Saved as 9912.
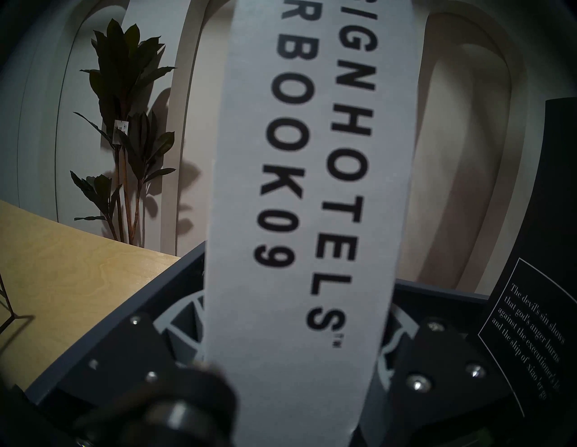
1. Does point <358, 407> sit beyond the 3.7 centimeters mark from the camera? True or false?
True
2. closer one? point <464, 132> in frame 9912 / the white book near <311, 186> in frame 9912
The white book near <311, 186> in frame 9912
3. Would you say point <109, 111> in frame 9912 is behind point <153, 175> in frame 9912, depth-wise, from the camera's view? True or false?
False
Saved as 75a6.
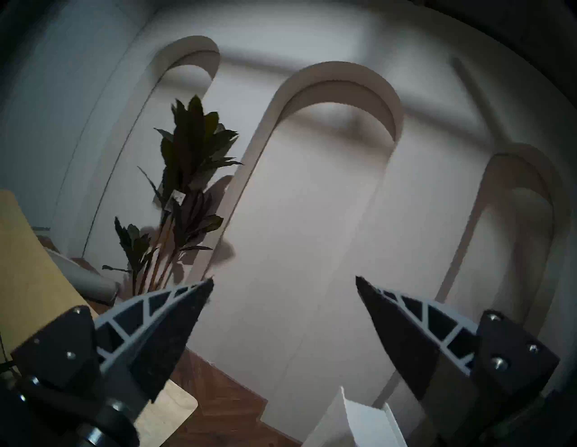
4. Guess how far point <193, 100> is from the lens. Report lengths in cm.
Approx. 99.7 centimeters
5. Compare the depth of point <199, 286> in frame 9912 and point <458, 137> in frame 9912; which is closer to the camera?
Point <199, 286> in frame 9912
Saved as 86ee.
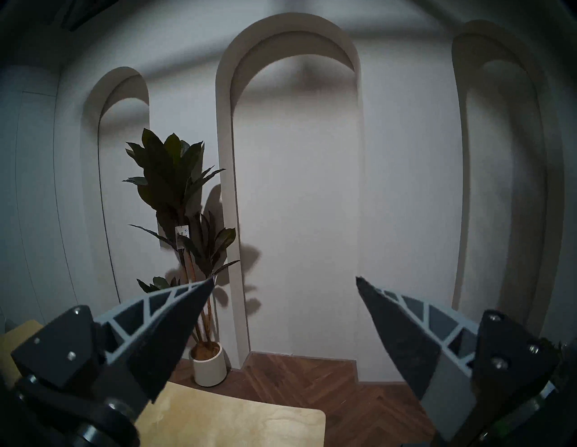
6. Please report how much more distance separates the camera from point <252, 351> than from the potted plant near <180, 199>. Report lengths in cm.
Approx. 46.6 centimeters
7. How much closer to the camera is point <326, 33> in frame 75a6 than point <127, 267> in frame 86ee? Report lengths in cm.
48.2 centimeters
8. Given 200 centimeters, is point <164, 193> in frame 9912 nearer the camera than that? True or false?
True
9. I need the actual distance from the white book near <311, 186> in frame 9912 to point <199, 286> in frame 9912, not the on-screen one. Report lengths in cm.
Approx. 18.6 centimeters
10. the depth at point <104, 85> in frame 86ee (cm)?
Approx. 141.1 centimeters
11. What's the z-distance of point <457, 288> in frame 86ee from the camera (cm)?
Approx. 123.7 centimeters
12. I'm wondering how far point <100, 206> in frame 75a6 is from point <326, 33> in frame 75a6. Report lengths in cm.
Approx. 230.4 centimeters
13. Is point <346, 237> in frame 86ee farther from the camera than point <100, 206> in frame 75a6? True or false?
False
